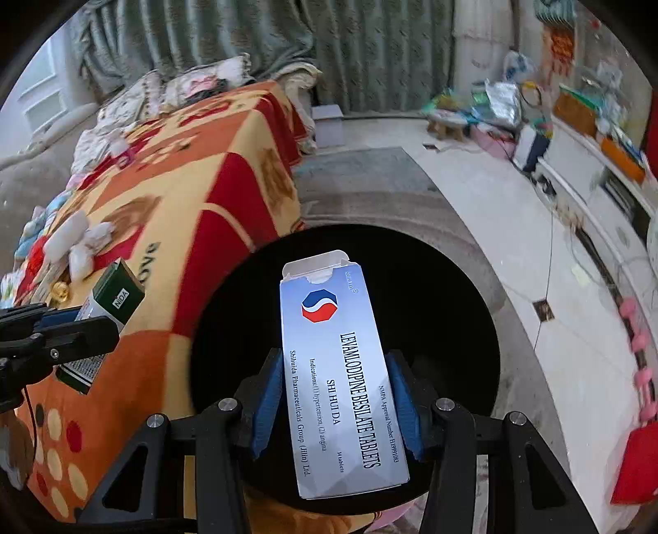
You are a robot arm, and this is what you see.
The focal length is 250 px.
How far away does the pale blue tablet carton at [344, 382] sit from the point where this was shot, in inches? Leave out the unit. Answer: 3.9
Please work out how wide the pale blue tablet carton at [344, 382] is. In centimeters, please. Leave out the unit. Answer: 4.4
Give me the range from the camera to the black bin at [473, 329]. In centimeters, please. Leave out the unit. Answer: 15.5
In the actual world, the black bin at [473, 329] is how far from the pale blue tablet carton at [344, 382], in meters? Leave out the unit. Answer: 0.109
